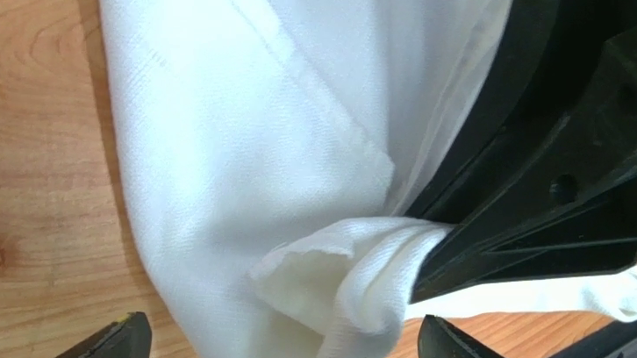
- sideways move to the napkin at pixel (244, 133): Left 1.3 cm.
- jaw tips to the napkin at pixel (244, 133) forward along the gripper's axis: 6.8 cm.
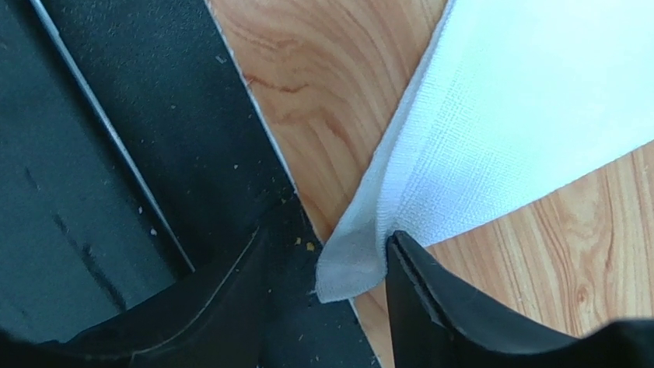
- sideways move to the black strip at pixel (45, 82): Left 6.6 cm.
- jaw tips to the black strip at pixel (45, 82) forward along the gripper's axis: 1.2 cm.
